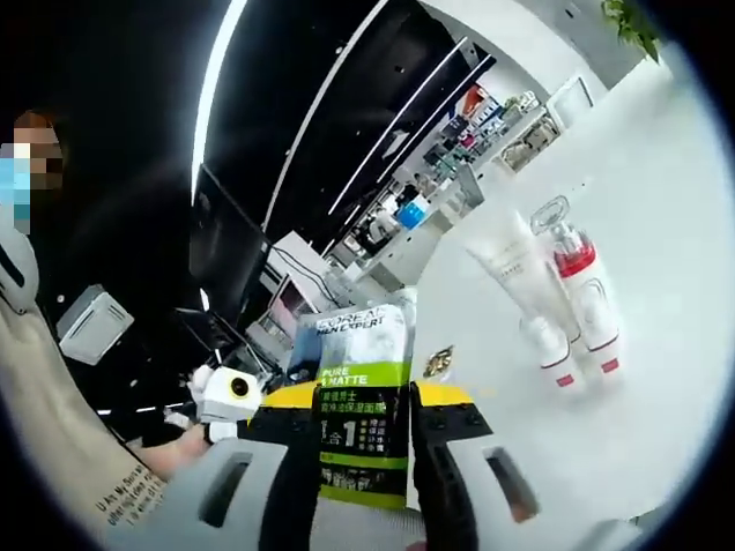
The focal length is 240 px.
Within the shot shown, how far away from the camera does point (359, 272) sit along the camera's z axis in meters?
3.92

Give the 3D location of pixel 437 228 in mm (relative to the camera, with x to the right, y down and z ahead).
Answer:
(848, -575, 2831)

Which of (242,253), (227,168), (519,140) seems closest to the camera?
(242,253)

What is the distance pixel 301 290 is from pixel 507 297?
553 millimetres

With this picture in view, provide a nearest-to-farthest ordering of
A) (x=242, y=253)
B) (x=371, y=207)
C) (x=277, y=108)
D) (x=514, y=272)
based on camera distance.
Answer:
(x=514, y=272)
(x=242, y=253)
(x=277, y=108)
(x=371, y=207)

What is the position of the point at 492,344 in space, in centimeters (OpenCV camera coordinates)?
(19.7, 10.9, 33.5)

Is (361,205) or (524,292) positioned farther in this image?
(361,205)

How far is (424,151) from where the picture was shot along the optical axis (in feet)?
15.68

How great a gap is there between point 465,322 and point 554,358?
1.084 feet

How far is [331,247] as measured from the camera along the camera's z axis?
231.90 inches

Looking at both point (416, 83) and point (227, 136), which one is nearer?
point (227, 136)

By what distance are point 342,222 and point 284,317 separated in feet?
16.48

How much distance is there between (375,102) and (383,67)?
67.2 centimetres

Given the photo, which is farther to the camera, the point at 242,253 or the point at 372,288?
the point at 372,288

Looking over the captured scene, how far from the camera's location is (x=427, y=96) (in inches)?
149.83

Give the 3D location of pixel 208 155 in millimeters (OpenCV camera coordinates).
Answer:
(-1628, -1237, 1879)

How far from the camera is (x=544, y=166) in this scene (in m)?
0.63

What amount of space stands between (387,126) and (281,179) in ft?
7.57

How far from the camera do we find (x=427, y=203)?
311.4 centimetres

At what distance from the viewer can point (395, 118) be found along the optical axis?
3.88m

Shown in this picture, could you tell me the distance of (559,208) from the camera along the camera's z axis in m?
0.13

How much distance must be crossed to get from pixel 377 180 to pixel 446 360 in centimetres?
565.0

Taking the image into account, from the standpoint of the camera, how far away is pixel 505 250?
0.18 m
